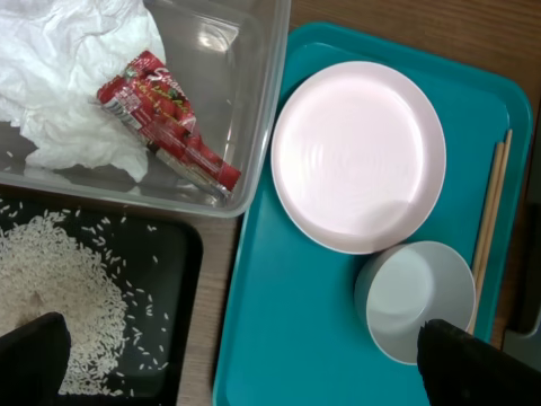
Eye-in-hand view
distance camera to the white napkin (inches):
11.3
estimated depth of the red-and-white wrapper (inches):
11.5
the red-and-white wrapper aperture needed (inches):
1.8
